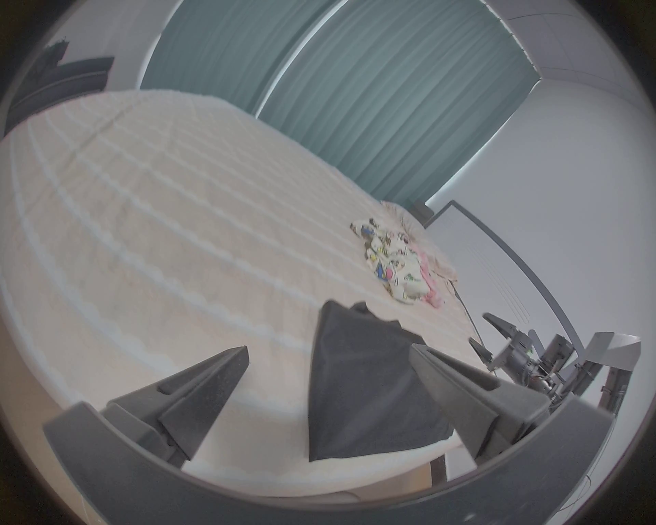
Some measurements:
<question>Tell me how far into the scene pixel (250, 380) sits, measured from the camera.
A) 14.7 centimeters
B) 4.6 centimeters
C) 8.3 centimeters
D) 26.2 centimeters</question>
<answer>A) 14.7 centimeters</answer>
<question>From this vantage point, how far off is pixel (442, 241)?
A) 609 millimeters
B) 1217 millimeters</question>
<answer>B) 1217 millimeters</answer>
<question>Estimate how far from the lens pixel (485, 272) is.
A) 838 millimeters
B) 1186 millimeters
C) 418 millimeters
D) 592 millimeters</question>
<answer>A) 838 millimeters</answer>
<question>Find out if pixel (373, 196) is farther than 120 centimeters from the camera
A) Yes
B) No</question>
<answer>A) Yes</answer>
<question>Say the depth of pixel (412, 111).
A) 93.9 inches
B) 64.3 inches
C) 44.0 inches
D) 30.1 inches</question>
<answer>C) 44.0 inches</answer>
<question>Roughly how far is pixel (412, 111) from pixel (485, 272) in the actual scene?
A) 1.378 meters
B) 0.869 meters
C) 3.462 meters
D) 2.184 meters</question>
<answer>A) 1.378 meters</answer>
